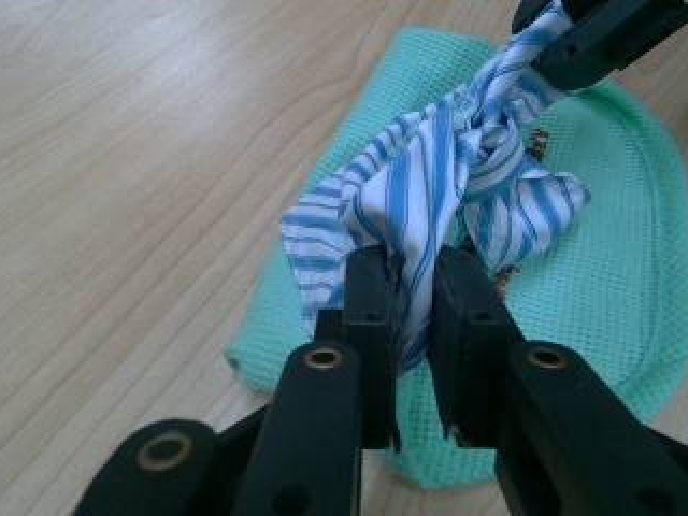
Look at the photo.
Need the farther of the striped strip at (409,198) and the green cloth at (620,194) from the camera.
The green cloth is more distant.
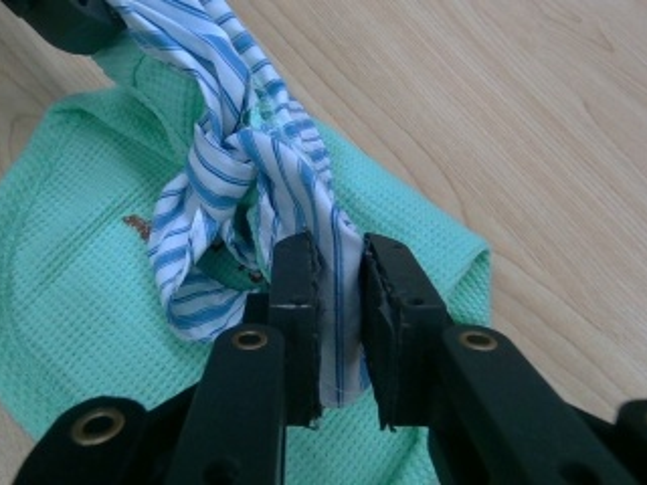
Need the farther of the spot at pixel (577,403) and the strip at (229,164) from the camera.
The spot at pixel (577,403) is more distant.
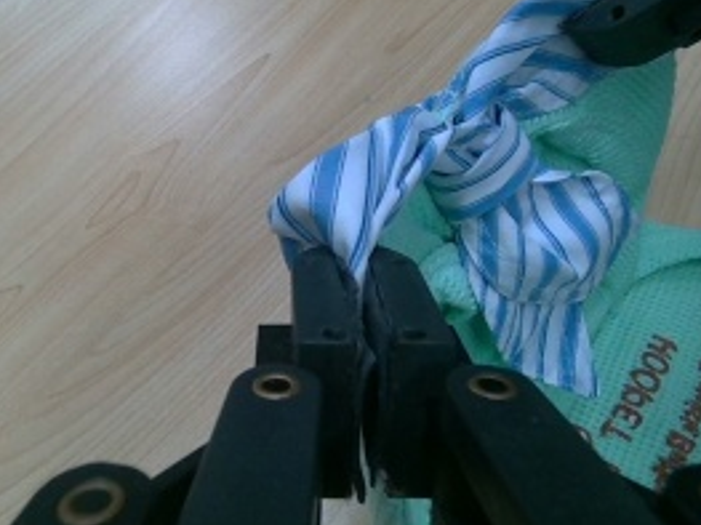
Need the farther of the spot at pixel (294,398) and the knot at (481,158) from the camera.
The knot at (481,158) is more distant.
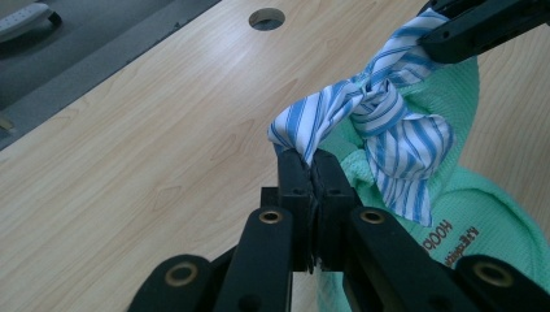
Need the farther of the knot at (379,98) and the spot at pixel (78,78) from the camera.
The spot at pixel (78,78) is more distant.
